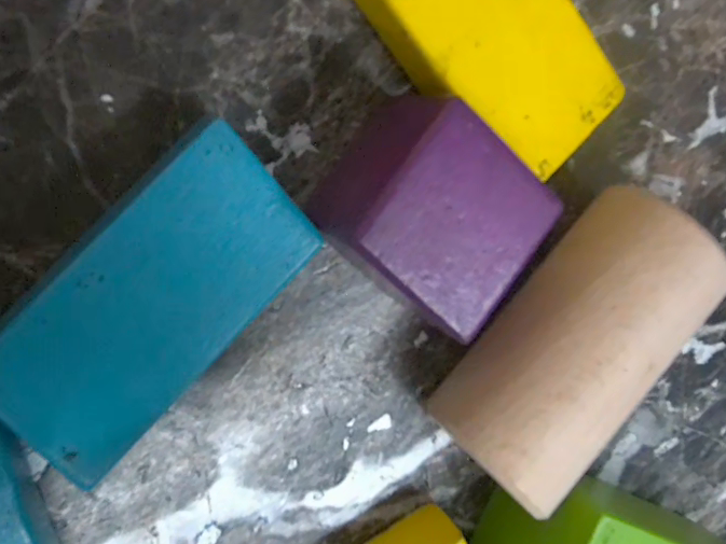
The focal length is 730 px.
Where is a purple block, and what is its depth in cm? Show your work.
Location: (429, 205)
Edges: (381, 282), (494, 135)
Span in pixels = √((494 - 381)² + (282 - 135)²) = 185 px
Physical span ≈ 3.0 cm
Distance = focal length · physical span / span in pixels = 730 · 3.0 / 185 = 11.8 cm
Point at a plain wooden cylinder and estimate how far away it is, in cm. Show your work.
Location: (580, 344)
Edges: (483, 467), (685, 215)
Span in pixels = √((685 - 483)² + (467 - 215)²) = 323 px
Physical span ≈ 5.9 cm
Distance = focal length · physical span / span in pixels = 730 · 5.9 / 323 = 13.3 cm
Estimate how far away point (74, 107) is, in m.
0.129
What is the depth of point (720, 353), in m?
0.182
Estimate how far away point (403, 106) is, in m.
0.133
